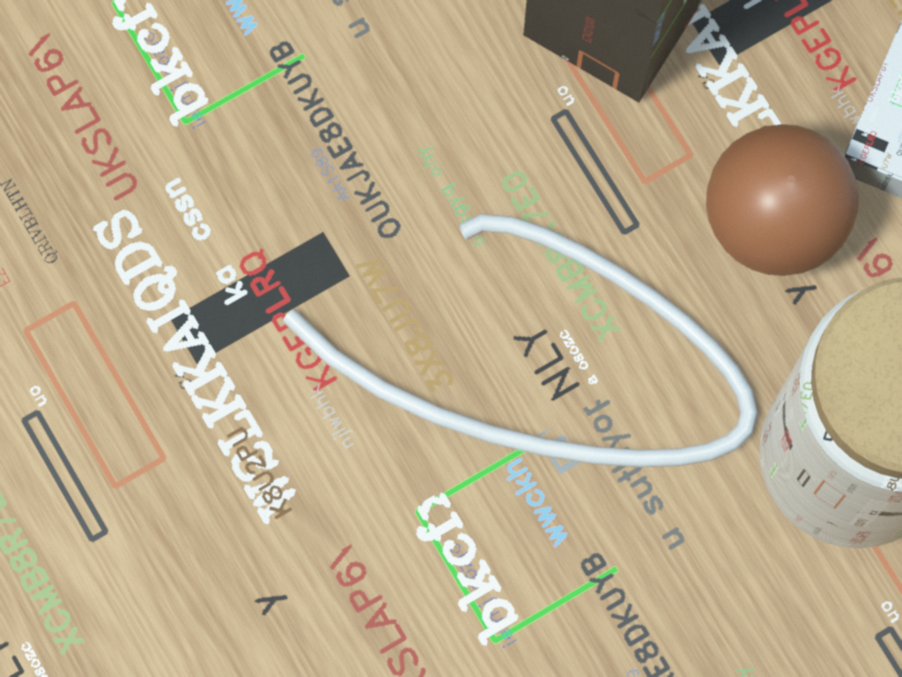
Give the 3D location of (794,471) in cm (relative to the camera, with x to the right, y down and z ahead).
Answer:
(12.1, 4.7, 101.3)

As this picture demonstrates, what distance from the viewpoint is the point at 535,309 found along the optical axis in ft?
3.601

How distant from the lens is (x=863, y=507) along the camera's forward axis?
991mm

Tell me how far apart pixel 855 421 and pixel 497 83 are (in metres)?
0.248

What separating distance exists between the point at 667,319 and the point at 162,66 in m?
0.219

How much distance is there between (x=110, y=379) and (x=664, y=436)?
211 millimetres

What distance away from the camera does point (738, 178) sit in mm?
1058

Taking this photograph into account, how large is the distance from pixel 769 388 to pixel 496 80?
0.524 feet

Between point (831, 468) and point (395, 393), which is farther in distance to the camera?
point (395, 393)

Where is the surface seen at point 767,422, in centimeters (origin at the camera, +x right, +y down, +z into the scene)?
(11.7, 3.1, 106.1)

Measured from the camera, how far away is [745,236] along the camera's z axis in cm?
105.9

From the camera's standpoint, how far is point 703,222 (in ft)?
3.627

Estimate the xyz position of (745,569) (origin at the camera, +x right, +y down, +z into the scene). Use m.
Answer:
(0.110, 0.086, 1.076)

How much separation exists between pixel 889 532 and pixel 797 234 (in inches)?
4.47

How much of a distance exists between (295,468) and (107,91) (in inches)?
6.54

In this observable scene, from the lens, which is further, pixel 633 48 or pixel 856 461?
pixel 633 48

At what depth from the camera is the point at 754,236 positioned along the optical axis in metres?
1.057

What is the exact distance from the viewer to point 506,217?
3.608 ft

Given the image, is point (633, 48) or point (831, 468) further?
point (633, 48)

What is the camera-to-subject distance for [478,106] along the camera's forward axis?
3.660 ft

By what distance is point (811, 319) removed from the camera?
1097 millimetres
